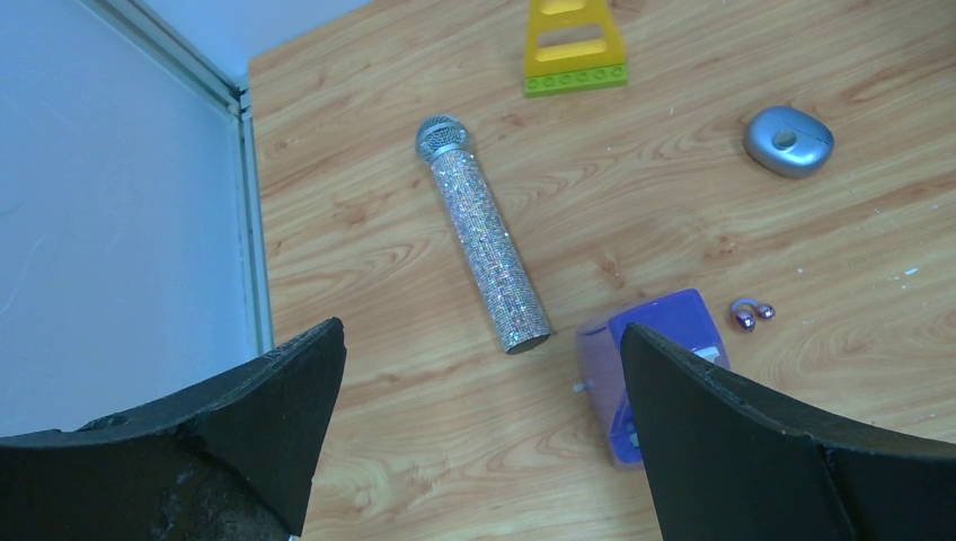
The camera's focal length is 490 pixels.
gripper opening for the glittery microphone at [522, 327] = 0.04 metres.
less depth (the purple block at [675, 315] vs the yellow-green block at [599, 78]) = The purple block.
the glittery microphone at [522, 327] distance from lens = 0.37 metres.
